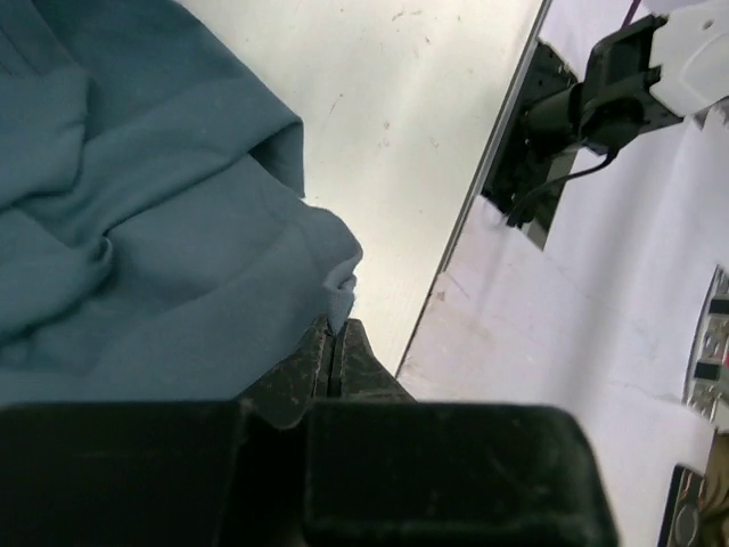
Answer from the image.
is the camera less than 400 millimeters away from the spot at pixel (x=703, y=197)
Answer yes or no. No
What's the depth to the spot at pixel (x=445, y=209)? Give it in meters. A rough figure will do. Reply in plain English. The range from the camera to the spot at pixel (x=445, y=209) is 0.42 meters.
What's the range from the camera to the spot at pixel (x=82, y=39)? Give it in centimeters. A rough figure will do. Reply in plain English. The spot at pixel (x=82, y=39) has a depth from the camera of 26 centimeters.
